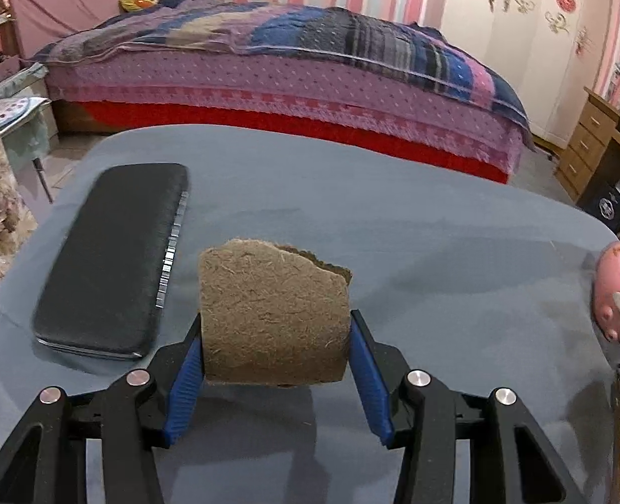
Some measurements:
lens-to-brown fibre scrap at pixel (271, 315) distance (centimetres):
10
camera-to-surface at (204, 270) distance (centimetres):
10
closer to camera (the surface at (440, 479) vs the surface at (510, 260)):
surface at (440, 479)
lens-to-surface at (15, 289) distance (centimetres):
14
